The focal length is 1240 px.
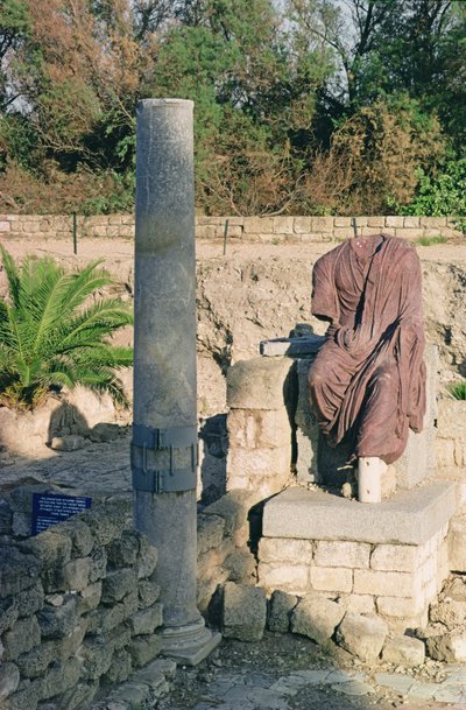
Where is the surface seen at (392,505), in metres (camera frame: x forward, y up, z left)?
(8.10, -0.98, -1.04)

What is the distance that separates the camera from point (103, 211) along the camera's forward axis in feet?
73.4

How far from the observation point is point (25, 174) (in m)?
23.7

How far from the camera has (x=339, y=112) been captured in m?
22.0

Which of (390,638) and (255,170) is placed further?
(255,170)

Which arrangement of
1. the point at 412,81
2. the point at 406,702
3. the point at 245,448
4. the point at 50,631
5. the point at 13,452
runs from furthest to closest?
the point at 412,81
the point at 13,452
the point at 245,448
the point at 406,702
the point at 50,631

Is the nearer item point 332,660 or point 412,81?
point 332,660

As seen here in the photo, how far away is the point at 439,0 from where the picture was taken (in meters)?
20.7

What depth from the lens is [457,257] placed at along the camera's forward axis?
1766cm

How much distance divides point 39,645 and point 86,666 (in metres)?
0.48

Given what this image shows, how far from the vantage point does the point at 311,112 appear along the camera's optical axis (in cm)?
2166

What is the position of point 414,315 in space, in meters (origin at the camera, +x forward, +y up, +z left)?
(8.53, 0.27, -1.25)

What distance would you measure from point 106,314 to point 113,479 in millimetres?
3561

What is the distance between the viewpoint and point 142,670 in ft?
21.6

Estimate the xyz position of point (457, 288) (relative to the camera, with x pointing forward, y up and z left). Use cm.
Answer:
(1606, 86, -290)

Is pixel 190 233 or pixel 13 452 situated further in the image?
pixel 13 452

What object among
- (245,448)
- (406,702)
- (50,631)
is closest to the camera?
(50,631)

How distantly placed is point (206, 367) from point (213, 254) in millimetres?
2508

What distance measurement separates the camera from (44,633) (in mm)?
5711

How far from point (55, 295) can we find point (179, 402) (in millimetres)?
8094

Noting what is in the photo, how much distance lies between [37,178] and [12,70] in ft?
6.97

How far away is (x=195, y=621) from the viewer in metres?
7.13

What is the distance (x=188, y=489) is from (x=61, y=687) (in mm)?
1513
